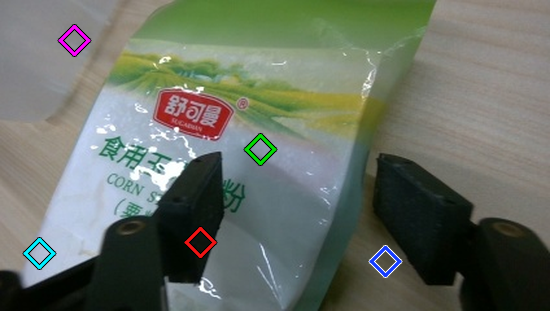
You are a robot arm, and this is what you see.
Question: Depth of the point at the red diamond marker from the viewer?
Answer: About 70 mm

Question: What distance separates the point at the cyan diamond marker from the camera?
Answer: About 102 mm

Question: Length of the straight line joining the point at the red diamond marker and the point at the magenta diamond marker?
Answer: About 165 mm

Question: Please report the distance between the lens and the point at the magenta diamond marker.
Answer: About 166 mm

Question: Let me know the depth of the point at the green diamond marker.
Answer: About 105 mm

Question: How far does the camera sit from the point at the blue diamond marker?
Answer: About 112 mm

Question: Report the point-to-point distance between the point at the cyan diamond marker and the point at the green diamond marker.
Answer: About 89 mm

